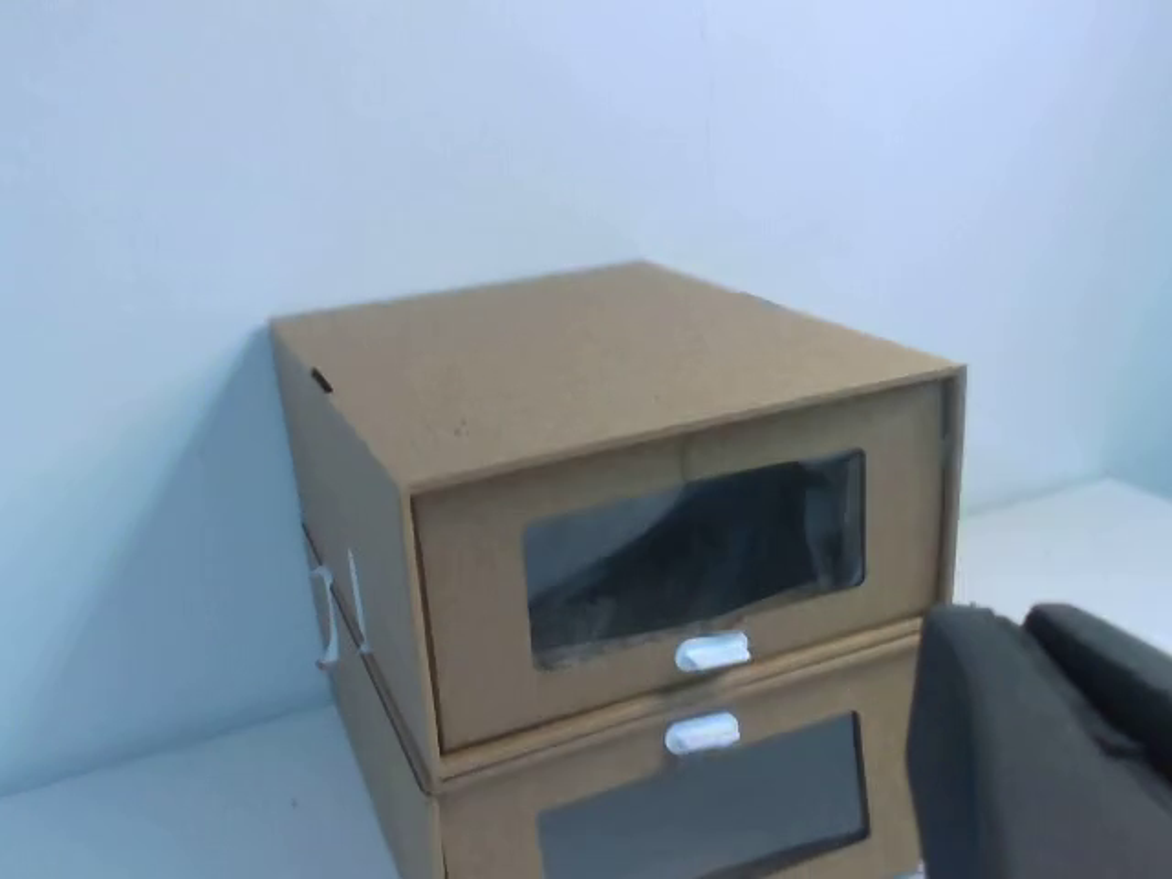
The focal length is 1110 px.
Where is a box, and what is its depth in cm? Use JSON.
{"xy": [592, 489], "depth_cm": 47.1}
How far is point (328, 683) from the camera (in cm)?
80.3
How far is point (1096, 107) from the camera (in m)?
0.933
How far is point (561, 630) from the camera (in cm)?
49.6
